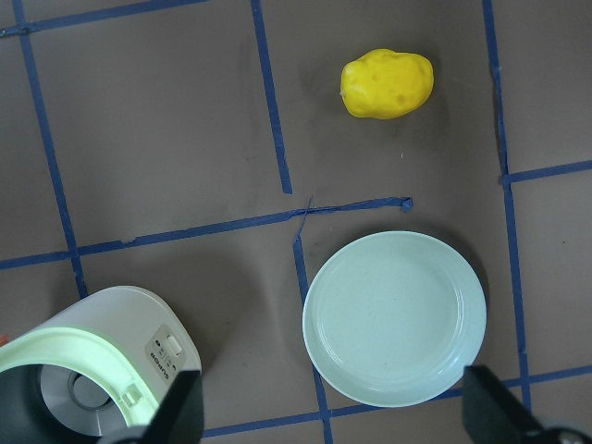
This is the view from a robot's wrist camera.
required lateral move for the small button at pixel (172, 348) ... left
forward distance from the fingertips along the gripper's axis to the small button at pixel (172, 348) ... 24.1cm
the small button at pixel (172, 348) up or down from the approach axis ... down
